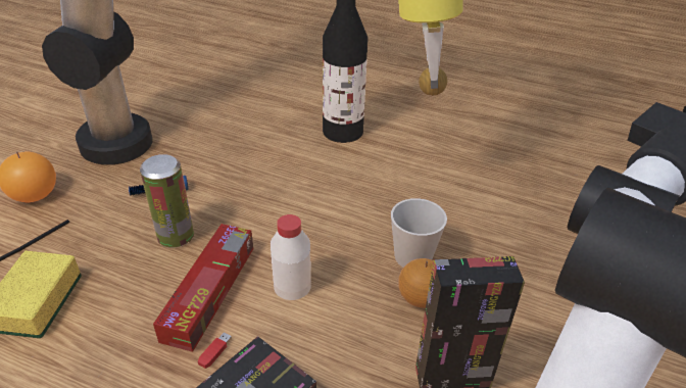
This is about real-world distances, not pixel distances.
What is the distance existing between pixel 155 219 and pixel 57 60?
0.306 meters

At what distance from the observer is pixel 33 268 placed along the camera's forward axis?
2.514 feet

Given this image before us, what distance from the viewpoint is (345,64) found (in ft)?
3.215

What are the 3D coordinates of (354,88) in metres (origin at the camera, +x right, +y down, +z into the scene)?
(0.020, -0.180, 1.012)

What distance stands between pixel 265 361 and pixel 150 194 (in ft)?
0.964

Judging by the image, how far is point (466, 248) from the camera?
0.867m

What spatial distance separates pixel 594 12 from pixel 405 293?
1.189 meters

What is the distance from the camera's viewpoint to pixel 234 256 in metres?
0.790

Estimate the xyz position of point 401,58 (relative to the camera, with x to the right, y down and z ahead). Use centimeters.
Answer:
(13.4, -30.7, 134.7)

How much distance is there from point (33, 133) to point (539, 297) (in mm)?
916

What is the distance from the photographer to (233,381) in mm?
623

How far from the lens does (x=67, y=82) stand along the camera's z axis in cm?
92.5

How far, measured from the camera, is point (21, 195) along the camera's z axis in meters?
0.892

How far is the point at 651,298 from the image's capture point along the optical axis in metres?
0.324

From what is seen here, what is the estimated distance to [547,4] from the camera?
1621 mm

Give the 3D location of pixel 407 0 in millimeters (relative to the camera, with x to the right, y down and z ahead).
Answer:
(81, -243, 745)
